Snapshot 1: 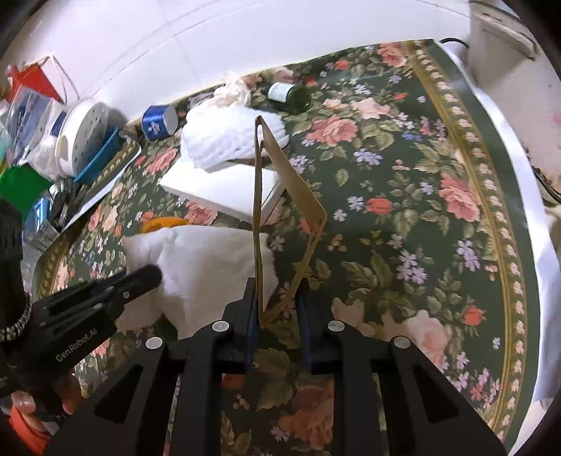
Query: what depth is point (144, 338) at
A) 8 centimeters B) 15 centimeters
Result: B
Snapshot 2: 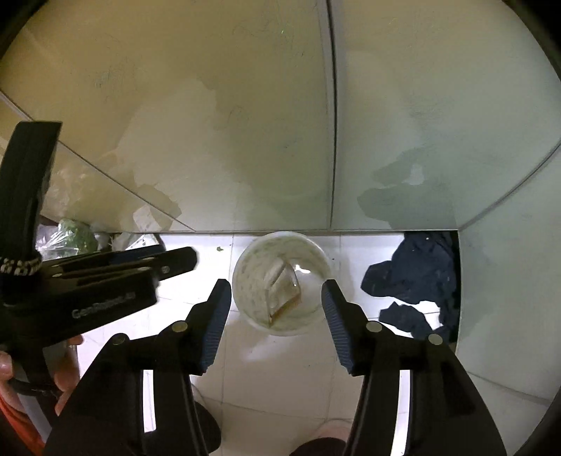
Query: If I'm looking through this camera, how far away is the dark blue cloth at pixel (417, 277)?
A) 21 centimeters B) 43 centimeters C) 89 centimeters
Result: B
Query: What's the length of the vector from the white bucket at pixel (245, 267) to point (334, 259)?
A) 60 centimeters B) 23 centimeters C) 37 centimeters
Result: B
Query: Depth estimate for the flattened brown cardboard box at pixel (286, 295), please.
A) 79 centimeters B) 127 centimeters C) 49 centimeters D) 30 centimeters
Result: C
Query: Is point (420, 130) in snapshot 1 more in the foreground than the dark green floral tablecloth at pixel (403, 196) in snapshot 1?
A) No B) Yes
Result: A
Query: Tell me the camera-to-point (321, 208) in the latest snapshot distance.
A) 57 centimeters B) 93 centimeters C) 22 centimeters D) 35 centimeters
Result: D
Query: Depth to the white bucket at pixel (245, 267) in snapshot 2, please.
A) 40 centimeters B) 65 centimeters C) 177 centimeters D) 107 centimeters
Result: A
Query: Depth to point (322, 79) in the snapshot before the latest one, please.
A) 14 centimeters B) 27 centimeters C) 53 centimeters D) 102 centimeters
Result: B
